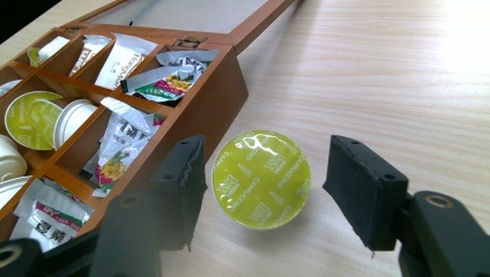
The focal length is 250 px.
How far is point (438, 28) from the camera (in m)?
0.211
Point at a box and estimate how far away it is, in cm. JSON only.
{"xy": [214, 107], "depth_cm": 18.2}
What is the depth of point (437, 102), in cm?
17.3
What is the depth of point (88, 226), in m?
0.114
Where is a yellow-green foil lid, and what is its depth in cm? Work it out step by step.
Pixel: (261, 178)
Edge pixels: (262, 129), (262, 229)
Apparent span = 229 - 129 = 100 px
True span: about 5.3 cm
Depth = focal length * true span / apparent span = 250 * 5.3 / 100 = 13.2 cm
